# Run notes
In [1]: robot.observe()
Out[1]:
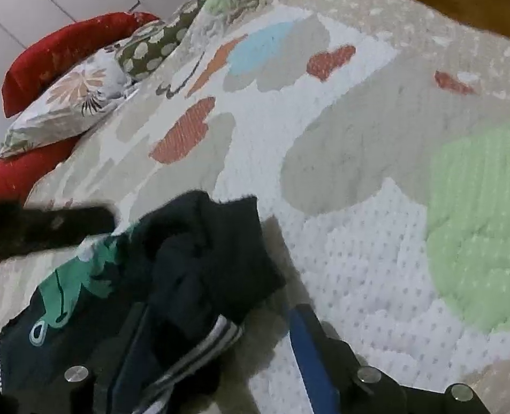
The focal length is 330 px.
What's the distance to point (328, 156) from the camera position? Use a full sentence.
Relative to the camera, point (328, 156) sits at a depth of 18.2 cm.
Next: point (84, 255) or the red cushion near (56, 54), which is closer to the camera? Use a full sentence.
From the camera's viewpoint, the closer of point (84, 255) and the red cushion near (56, 54) is point (84, 255).
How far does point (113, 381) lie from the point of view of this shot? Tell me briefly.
Along the camera's viewing axis, point (113, 381) is 7.2 cm out.
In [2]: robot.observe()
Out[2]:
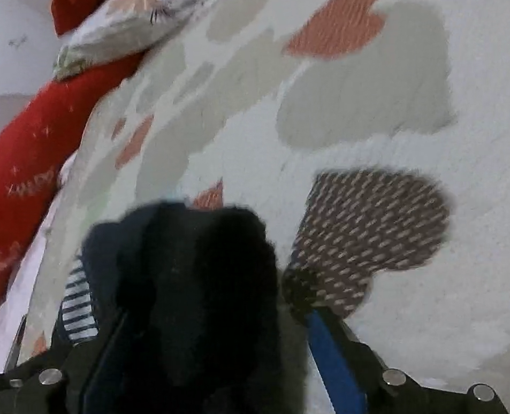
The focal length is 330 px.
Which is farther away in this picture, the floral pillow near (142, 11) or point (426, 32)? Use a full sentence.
As for the floral pillow near (142, 11) and point (426, 32), the farther away is the floral pillow near (142, 11).
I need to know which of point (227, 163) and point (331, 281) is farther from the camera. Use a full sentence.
Of point (227, 163) and point (331, 281), the one farther from the camera is point (227, 163).
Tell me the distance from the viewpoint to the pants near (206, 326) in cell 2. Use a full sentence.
As far as I can tell, the pants near (206, 326) in cell 2 is 10.9 cm from the camera.
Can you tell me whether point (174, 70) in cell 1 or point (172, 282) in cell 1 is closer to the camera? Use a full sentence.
Between point (174, 70) in cell 1 and point (172, 282) in cell 1, the lens is nearest to point (172, 282) in cell 1.
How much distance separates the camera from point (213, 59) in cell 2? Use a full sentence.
The camera is separated from point (213, 59) in cell 2 by 35.3 cm.
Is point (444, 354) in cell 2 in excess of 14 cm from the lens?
No.
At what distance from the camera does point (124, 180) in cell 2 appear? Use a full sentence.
The distance between the lens and point (124, 180) in cell 2 is 35.8 cm.
